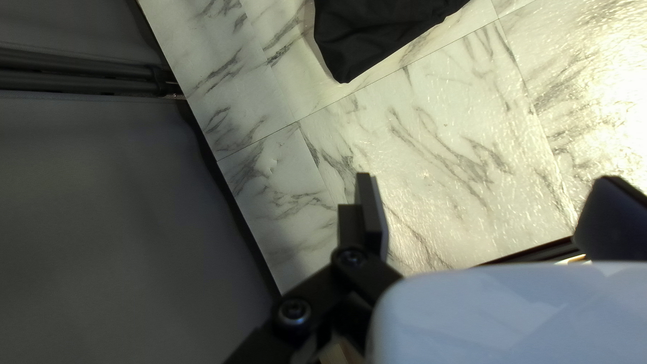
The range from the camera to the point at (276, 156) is 585 millimetres.
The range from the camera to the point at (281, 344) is 91 millimetres.
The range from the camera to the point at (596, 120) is 471 millimetres.
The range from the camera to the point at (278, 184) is 594 millimetres.
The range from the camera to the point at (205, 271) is 520 millimetres.
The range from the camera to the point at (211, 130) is 603 millimetres.
